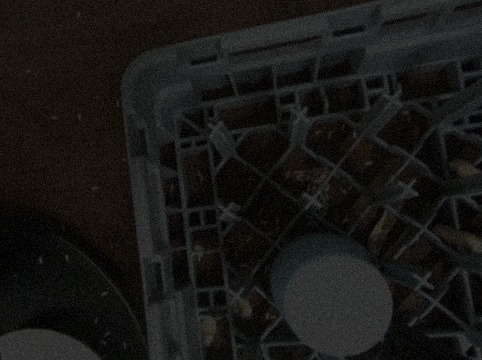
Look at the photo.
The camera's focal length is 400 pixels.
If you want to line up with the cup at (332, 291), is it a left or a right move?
right

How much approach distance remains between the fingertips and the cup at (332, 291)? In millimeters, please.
103

